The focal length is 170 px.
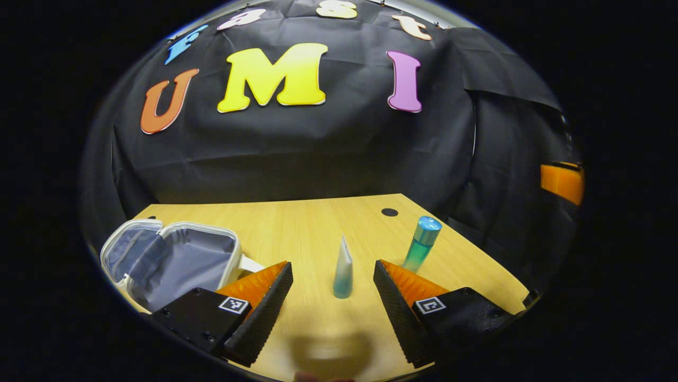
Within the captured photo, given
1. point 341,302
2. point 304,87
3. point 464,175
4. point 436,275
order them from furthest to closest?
point 464,175 → point 304,87 → point 436,275 → point 341,302

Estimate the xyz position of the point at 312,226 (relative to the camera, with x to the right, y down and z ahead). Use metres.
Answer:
(-0.064, 0.096, 0.412)

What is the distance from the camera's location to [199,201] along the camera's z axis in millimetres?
457

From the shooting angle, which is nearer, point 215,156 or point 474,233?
point 215,156

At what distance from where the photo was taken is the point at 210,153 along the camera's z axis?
413 mm

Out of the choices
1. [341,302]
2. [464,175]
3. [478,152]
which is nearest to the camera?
[341,302]

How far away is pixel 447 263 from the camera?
0.27 m

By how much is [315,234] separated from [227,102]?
0.52 metres

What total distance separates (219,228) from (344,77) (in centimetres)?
57.2

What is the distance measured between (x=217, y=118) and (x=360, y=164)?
51.2cm

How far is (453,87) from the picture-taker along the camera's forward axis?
0.45 m

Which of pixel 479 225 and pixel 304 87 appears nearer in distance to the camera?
pixel 304 87

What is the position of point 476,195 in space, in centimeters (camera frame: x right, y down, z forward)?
(56.7, 1.1, 51.3)

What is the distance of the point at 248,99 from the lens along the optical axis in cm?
38.4

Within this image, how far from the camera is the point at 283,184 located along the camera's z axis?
0.52 meters

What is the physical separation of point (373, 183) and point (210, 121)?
616mm

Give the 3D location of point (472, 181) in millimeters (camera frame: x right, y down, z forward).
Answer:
(567, -54, 543)

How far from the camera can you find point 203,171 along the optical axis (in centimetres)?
42.7

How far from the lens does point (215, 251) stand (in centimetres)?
25.7

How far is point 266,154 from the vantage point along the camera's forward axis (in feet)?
1.52

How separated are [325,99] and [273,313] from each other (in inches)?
21.40

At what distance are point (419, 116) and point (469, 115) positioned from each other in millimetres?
284

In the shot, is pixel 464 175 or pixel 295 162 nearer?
pixel 295 162
